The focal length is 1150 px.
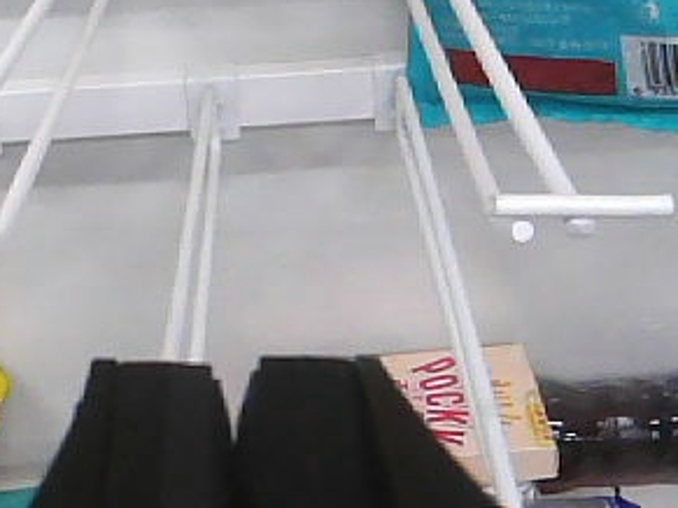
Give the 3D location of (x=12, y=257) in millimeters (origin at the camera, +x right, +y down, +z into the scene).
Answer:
(-187, 3, 646)

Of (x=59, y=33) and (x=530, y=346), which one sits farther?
(x=530, y=346)

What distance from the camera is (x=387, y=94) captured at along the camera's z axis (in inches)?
22.71

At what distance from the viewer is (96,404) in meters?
0.107

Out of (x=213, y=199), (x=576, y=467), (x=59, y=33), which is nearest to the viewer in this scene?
(x=59, y=33)

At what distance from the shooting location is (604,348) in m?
0.722

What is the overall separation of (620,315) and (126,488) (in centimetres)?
64.2

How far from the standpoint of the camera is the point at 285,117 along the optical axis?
1.898 ft

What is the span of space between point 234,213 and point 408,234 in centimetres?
10.0

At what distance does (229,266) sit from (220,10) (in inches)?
6.43

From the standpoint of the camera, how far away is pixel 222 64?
1.911 feet

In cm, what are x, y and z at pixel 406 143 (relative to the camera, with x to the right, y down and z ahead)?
(3.6, -5.8, 59.9)

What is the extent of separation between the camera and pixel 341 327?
0.696 meters

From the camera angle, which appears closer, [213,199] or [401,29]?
[401,29]

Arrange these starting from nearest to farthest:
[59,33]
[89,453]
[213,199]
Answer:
1. [89,453]
2. [59,33]
3. [213,199]

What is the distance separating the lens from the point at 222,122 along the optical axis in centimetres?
58.2

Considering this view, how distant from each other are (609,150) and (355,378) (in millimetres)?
553

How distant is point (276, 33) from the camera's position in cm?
57.6

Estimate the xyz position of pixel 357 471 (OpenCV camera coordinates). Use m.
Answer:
(0.002, 0.019, 0.100)

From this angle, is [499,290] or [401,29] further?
[499,290]

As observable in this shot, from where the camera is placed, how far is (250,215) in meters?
0.645

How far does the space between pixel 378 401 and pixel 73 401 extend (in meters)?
0.623

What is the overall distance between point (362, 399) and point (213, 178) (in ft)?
1.674
